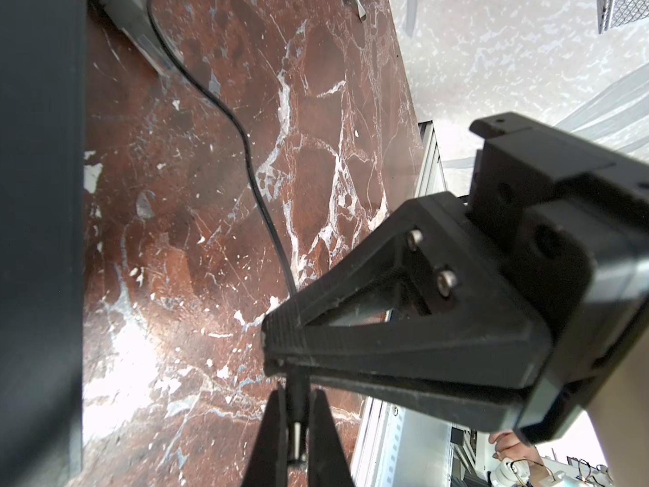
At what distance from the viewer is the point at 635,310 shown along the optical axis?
77mm

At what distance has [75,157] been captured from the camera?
0.08m

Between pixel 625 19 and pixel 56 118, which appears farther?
pixel 625 19

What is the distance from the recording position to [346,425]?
28.6 cm

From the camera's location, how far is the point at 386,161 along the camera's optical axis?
0.38 meters

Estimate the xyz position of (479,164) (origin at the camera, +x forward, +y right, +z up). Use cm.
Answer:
(10.3, 5.1, 2.5)

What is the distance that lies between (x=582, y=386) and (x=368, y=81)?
0.31 m

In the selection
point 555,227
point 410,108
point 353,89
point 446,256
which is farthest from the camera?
point 410,108

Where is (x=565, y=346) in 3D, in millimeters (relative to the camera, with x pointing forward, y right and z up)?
(80, 59, -23)

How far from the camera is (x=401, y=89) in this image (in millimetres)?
419

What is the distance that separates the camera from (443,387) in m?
0.10

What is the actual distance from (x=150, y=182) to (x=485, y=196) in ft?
0.43

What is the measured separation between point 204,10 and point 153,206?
0.331ft

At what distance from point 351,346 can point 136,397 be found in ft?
0.32

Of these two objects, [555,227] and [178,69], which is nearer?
[555,227]

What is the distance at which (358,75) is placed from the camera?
0.31 m

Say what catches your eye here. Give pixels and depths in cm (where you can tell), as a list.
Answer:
- black cable [244, 139]
- marble bench [197, 247]: 14.6 cm
- barrel plug [297, 432]: 8.4 cm

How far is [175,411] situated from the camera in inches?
5.39
